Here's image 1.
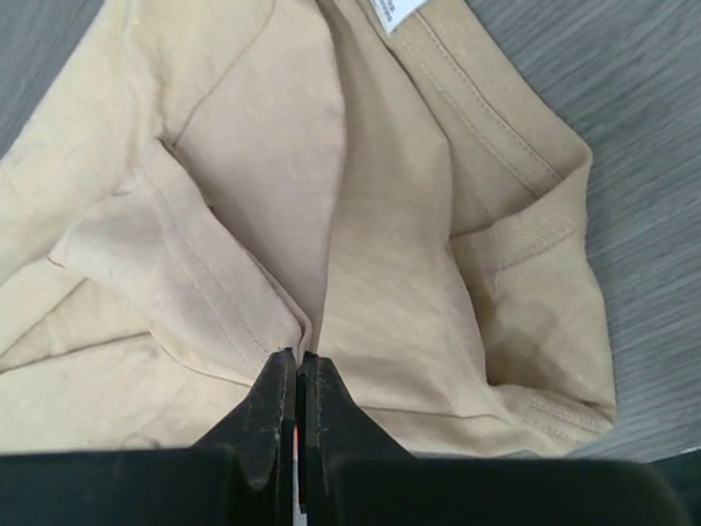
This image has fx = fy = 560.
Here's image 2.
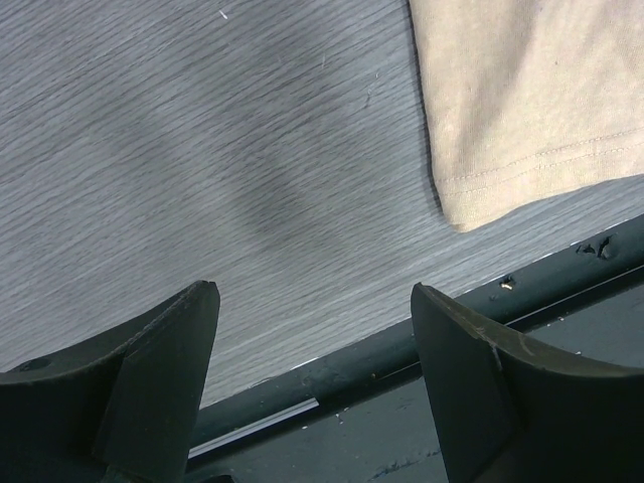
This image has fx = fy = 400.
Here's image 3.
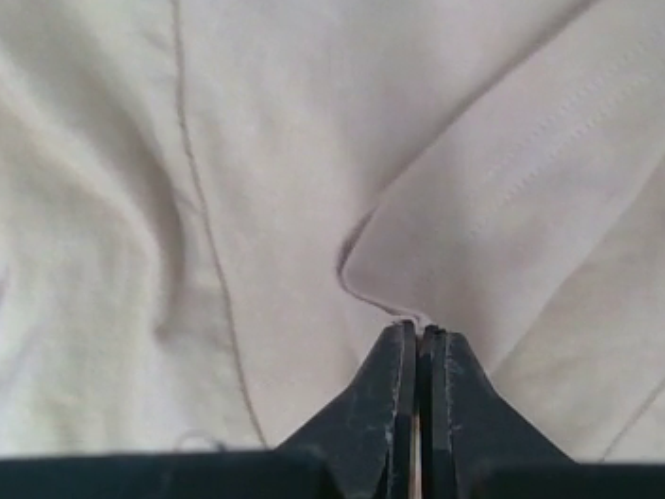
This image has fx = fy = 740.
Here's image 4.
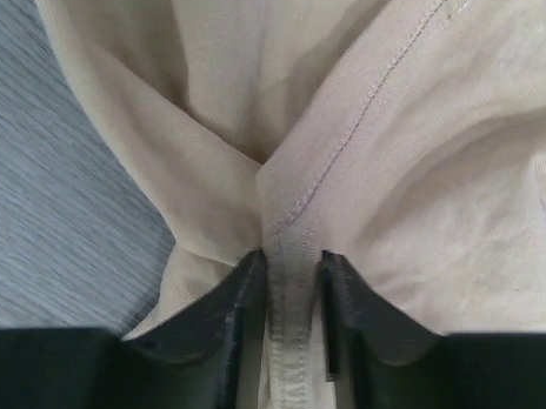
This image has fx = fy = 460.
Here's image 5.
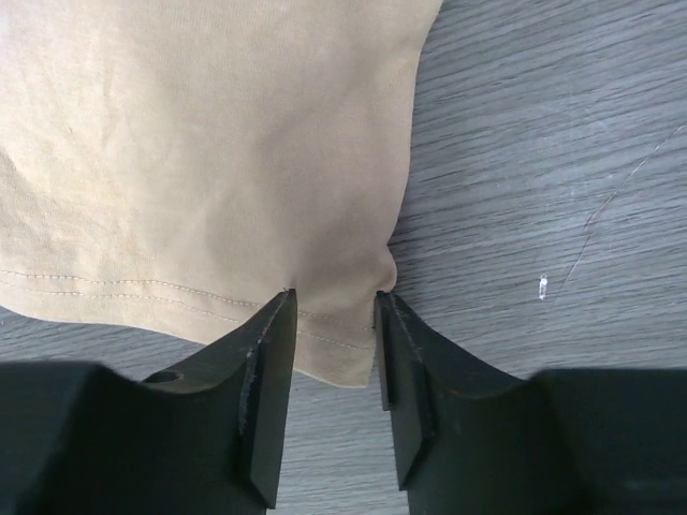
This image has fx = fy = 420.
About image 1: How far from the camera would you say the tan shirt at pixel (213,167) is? 0.250 meters
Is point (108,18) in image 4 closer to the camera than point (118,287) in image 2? yep
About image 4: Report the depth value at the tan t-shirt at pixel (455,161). 0.157 meters
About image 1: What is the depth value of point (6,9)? 0.308 meters
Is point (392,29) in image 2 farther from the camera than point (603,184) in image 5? yep
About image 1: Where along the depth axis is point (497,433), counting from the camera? 0.229 meters
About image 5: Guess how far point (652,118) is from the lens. 0.123 meters
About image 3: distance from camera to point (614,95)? 0.169 meters
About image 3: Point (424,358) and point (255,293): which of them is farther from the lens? point (255,293)
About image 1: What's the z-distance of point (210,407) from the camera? 0.314 meters
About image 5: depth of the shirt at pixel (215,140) 0.128 meters
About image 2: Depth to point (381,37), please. 0.170 meters
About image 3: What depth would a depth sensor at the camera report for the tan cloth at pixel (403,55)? 0.191 meters
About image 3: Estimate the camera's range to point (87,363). 0.213 meters
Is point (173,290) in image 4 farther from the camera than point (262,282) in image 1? nope
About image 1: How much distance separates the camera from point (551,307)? 0.212 meters
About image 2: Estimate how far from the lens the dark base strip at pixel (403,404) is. 0.245 meters
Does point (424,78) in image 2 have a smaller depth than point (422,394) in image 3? nope
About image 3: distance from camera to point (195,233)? 0.204 meters
